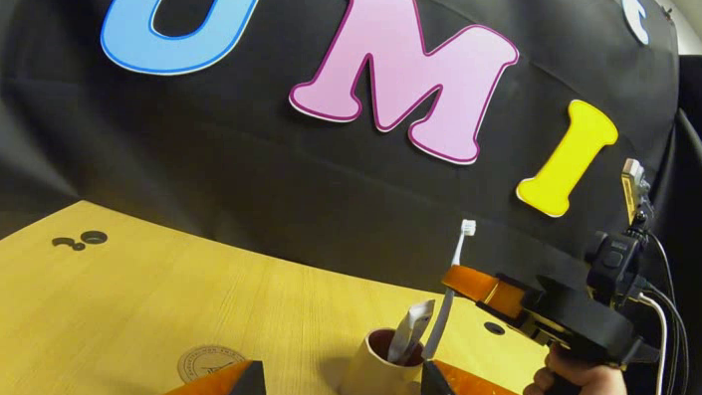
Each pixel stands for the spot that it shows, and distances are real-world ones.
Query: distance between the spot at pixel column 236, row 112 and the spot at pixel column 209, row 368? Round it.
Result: 45 cm
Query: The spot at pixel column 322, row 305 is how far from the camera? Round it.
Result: 53 cm
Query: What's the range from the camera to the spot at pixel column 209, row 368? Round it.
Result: 30 cm
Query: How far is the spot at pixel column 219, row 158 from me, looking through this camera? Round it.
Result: 54 cm
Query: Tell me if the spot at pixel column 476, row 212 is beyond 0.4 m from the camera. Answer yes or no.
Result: yes
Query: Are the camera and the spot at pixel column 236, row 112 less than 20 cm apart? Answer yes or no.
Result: no
